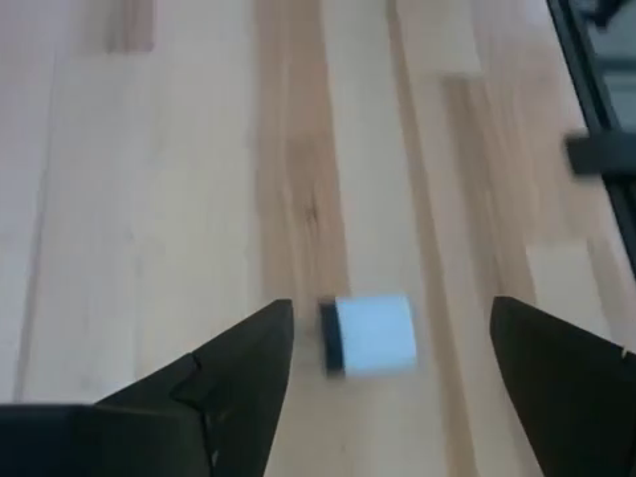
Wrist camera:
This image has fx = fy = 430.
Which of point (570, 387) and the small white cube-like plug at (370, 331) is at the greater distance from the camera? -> the small white cube-like plug at (370, 331)
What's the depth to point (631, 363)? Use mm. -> 64mm
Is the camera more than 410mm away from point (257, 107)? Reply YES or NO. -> NO
